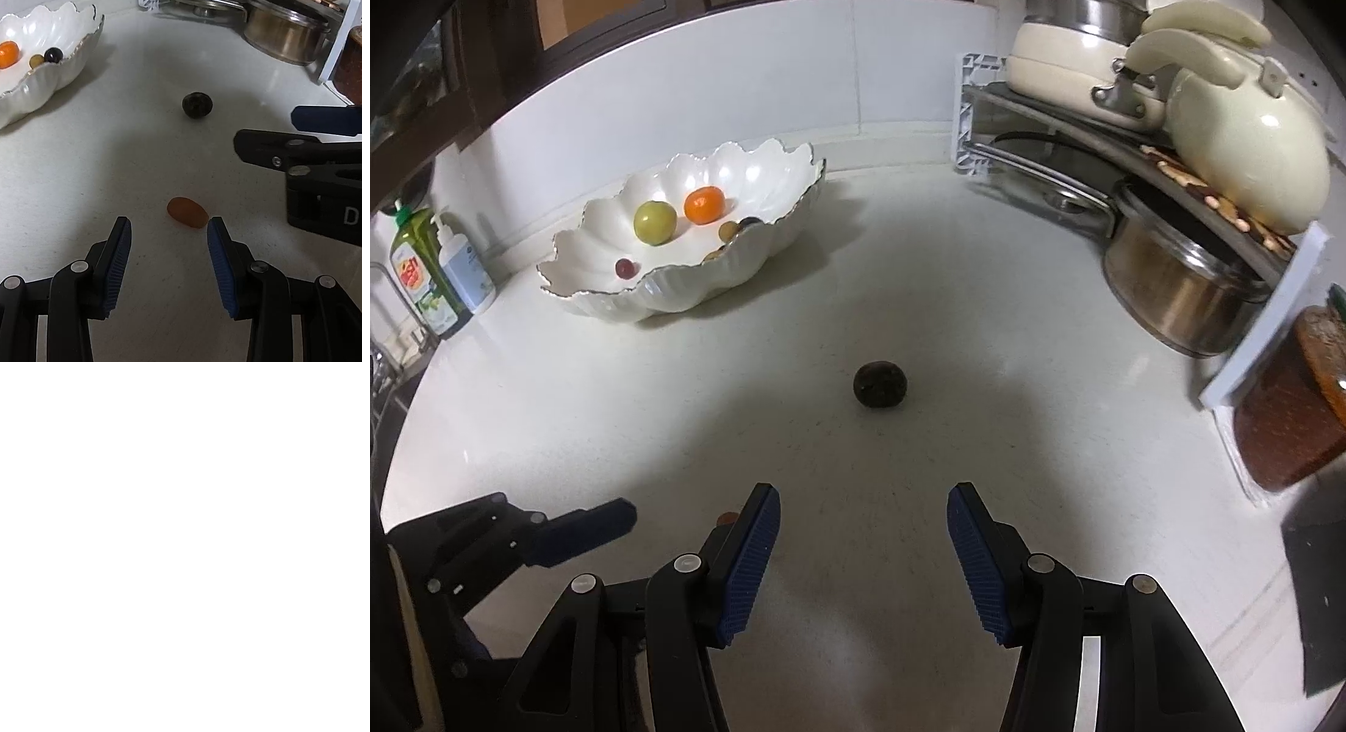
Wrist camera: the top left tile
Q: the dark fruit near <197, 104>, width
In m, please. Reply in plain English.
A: A grasp on the dark fruit near <197, 104> requires a jaw opening of about 0.030 m.
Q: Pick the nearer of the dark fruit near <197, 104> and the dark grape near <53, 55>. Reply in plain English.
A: Between the dark fruit near <197, 104> and the dark grape near <53, 55>, the one more in the foreground is the dark fruit.
